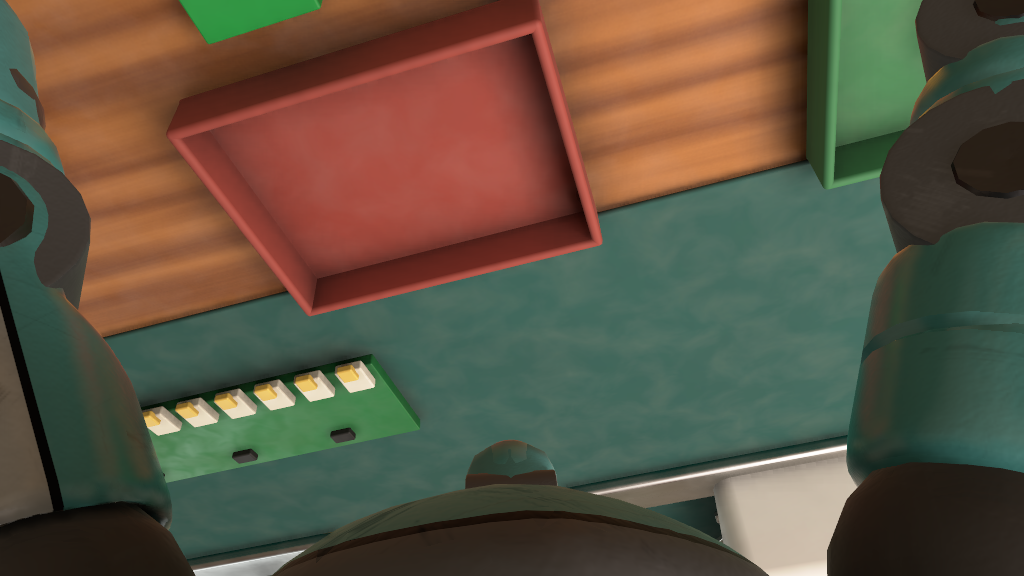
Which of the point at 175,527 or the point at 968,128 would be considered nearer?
the point at 968,128

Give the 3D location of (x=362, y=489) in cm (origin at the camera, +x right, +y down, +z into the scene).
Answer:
(-19.1, 25.7, 92.8)

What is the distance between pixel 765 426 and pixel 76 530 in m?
0.892

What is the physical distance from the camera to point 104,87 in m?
0.504

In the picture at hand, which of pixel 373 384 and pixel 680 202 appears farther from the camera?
pixel 373 384

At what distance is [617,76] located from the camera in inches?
20.45

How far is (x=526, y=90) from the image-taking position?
516mm

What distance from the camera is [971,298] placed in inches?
2.48

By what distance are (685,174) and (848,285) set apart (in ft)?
0.731

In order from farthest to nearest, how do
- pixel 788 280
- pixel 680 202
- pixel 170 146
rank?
pixel 788 280 > pixel 680 202 > pixel 170 146

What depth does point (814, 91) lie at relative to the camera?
1.688ft

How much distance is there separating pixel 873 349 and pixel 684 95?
0.494 meters

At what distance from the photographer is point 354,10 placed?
1.552 ft

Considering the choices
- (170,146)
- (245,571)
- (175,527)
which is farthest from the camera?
(245,571)

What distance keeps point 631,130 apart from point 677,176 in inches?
2.49

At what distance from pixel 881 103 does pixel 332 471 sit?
70.5 cm

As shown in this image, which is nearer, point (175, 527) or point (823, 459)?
point (823, 459)

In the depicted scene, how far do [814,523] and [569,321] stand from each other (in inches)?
16.22

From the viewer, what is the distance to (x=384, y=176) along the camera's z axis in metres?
0.565

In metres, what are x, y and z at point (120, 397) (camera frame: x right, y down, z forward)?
(-0.036, 0.010, 0.067)

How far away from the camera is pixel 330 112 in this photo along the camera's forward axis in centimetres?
52.0

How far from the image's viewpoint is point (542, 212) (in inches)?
23.66

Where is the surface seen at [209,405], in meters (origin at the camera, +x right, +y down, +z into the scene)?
(-0.311, 0.121, 0.748)
